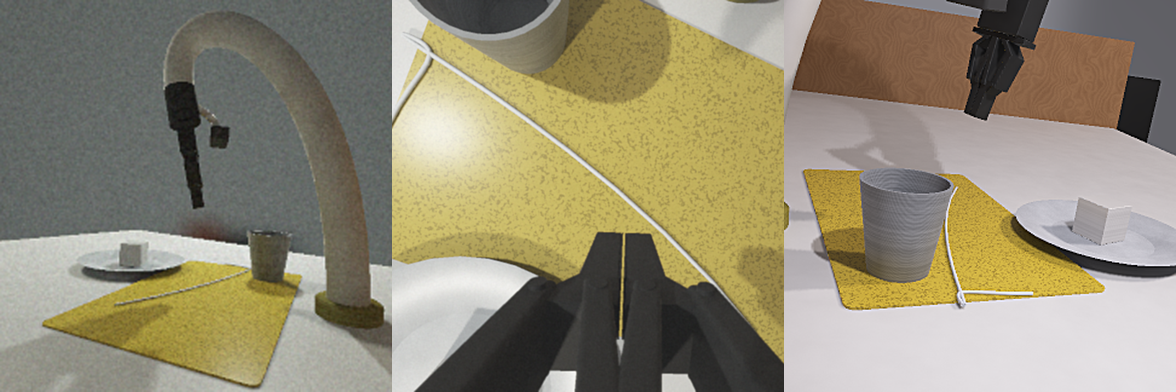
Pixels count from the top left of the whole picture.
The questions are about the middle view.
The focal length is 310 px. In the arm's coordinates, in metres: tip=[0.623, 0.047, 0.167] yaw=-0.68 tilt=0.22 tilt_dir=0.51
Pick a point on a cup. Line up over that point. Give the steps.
Cup: pixel (501, 17)
Spot straight below the gripper: (610, 213)
Offset right in the picture ≈ -0.089 m
Offset up in the picture ≈ 0.150 m
Picture right, in the arm's axes = (cos(yaw), sin(yaw)) = (cos(-0.68), sin(-0.68)) = (0.778, -0.629)
Picture up, in the arm's axes = (-sin(yaw), cos(yaw)) = (0.629, 0.778)
Move = offset right × picture right + offset up × picture up = -0.089 × (0.778, -0.629) + 0.150 × (0.629, 0.778) = (0.025, 0.173) m
New position = tip + move = (0.623, 0.047) + (0.025, 0.173) = (0.648, 0.220) m
Length of the move = √(0.025² + 0.173²) = 0.175 m
Lined up before the move (within 0.02 m)? 0.175 ≥ 0.02, so no
